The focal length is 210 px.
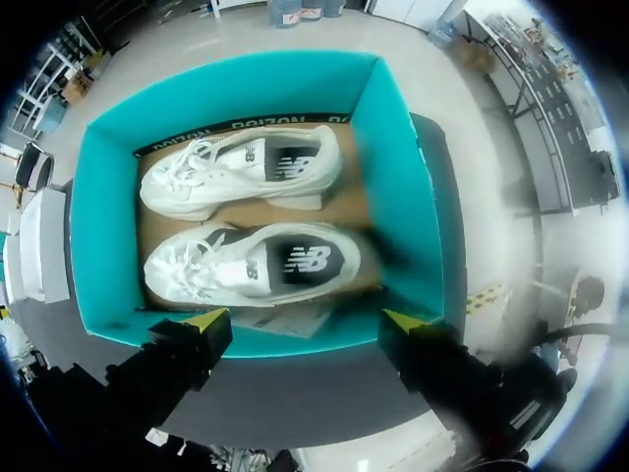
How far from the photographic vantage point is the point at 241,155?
205 mm

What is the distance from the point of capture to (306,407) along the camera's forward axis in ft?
0.958

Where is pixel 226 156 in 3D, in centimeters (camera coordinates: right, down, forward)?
(-9.0, -8.9, 20.5)

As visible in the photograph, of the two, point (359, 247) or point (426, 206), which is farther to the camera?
point (359, 247)

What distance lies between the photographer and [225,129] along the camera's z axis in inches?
11.02

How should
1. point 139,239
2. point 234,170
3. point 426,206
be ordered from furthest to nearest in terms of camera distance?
point 139,239, point 234,170, point 426,206

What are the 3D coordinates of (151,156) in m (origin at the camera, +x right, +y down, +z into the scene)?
(-0.280, -0.144, 0.274)

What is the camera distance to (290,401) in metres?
0.291

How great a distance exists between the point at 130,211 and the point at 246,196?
9.24 inches

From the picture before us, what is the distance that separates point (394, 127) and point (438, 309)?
187 millimetres

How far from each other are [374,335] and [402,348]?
7.9 centimetres

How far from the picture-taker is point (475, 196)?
1181mm

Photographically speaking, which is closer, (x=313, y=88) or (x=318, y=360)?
(x=313, y=88)

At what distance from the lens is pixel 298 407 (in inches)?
11.46

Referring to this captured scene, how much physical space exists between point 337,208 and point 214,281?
19.2cm

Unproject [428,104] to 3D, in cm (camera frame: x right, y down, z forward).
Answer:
(82.1, -90.5, 102.6)

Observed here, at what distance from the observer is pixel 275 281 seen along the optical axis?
21.1 centimetres

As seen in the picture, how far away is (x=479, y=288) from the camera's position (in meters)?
1.151

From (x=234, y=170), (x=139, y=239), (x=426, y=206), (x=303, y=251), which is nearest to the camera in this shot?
(x=426, y=206)

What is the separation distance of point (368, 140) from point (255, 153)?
154 mm

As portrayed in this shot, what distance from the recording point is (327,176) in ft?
0.700

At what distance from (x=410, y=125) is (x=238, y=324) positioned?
263 mm

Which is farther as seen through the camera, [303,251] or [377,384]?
[377,384]
